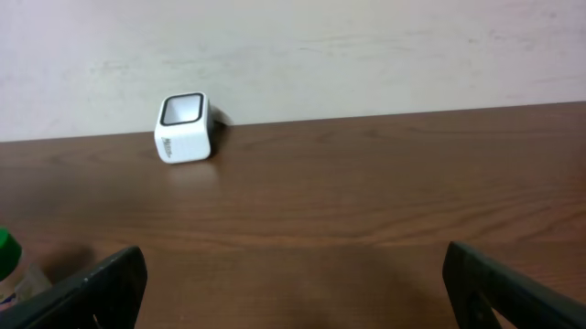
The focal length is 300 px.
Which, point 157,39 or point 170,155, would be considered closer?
point 170,155

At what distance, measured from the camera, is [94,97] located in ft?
2.025

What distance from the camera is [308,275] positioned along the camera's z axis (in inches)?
11.10

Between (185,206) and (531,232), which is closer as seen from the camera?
(531,232)

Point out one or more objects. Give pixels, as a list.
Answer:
- green-capped bottle (7, 260)

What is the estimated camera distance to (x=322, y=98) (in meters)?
0.586

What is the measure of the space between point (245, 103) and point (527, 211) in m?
0.481

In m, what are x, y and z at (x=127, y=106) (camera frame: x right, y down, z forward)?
(-0.343, -0.120, 0.623)

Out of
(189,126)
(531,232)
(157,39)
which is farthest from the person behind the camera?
(157,39)

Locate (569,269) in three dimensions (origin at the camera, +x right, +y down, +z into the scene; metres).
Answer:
(0.246, 0.093, 0.259)

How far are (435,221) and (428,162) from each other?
12.9 centimetres

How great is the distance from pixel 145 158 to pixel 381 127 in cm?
43.1

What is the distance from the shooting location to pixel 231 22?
1.724 ft

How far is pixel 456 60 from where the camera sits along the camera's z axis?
0.534 metres

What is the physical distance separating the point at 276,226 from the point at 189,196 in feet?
0.475

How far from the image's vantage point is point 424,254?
28.9cm

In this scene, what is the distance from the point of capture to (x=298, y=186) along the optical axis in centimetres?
40.8

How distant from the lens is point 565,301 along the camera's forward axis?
0.199 feet
